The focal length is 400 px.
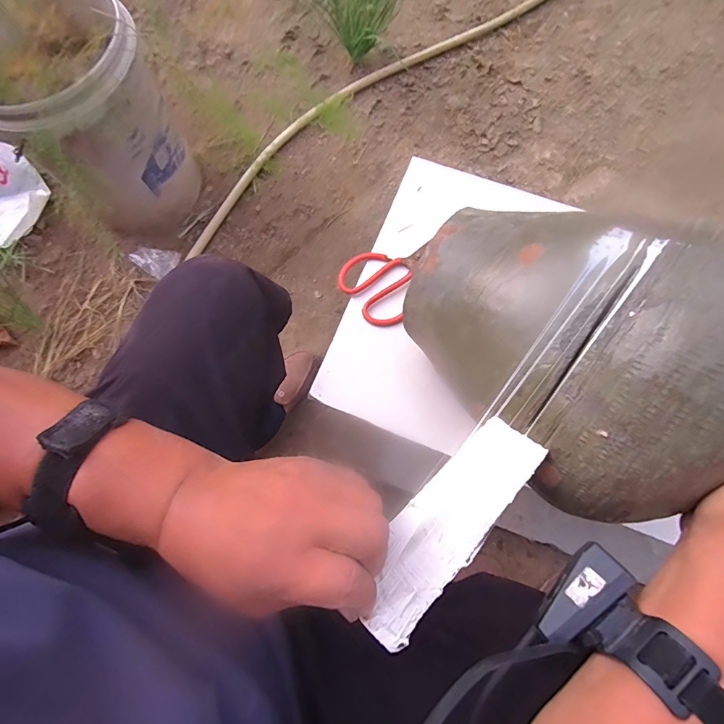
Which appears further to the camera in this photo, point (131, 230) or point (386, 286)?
point (131, 230)

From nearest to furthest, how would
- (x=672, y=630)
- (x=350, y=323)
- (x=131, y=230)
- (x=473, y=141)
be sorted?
(x=672, y=630)
(x=350, y=323)
(x=131, y=230)
(x=473, y=141)

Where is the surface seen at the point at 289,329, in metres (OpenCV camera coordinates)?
(-0.158, -0.072, 0.883)

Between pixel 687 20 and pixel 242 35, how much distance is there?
117.1 centimetres

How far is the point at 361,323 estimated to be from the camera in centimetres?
49.3

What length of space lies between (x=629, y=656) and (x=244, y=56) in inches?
52.97

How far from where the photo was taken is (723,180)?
94.9 centimetres

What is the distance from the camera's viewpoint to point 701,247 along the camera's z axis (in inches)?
9.90

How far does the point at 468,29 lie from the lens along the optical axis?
1055 mm

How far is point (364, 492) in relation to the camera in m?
0.230

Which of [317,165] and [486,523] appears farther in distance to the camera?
[317,165]

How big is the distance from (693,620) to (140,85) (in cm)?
95.4

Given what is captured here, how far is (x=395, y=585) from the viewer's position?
24.0 cm

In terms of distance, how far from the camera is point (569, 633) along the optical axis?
25.4cm

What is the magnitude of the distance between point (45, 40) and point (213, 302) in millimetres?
720

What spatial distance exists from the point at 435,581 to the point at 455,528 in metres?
0.034

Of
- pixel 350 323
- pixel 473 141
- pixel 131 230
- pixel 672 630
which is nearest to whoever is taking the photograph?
pixel 672 630

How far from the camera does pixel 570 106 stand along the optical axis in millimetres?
999

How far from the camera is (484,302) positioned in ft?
1.031

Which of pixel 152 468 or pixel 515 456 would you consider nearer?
pixel 152 468

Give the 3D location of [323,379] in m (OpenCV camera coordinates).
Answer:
(-0.046, 0.020, 0.478)

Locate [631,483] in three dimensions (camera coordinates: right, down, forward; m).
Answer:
(0.173, 0.078, 0.258)

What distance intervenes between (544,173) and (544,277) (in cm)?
82.7
